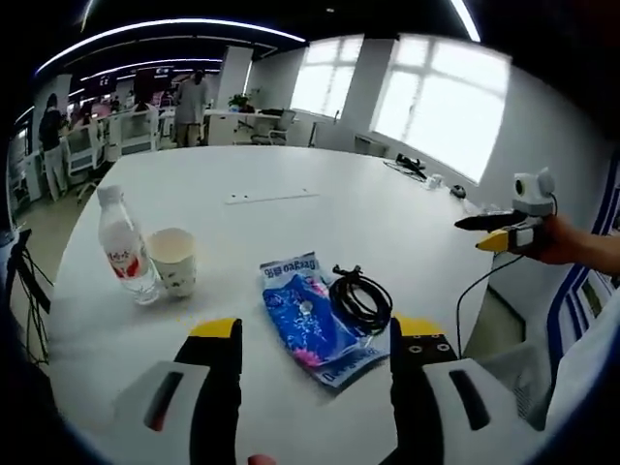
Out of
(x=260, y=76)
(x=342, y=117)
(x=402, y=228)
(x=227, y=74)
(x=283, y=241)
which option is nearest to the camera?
(x=283, y=241)

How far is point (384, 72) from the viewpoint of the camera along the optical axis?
7.189 ft

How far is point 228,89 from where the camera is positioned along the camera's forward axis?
4187 mm

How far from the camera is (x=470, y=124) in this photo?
163.7 cm

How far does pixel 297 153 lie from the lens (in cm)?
102.3

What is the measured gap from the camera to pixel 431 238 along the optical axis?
1.937ft

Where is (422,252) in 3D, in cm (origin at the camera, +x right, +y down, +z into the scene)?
(29.0, 6.0, 50.3)

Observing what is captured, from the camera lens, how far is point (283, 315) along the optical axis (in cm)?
24.6

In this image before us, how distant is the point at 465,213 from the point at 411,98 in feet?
6.654

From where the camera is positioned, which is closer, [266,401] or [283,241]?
[266,401]

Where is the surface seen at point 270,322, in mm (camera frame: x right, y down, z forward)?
(-62, 124, 252)

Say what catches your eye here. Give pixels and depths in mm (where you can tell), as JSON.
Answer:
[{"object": "black cable coil", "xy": [360, 302]}, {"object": "bottle", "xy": [123, 246]}, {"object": "paper cup", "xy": [173, 262], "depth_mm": 191}, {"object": "blue packet", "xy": [307, 318], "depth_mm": 248}]

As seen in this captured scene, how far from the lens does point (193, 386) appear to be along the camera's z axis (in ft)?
0.134

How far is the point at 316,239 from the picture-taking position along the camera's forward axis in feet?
1.431

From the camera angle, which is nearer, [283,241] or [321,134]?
[283,241]

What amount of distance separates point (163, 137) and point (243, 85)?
3.557 metres

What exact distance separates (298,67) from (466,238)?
16.274 ft

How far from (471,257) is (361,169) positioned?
28.95 inches
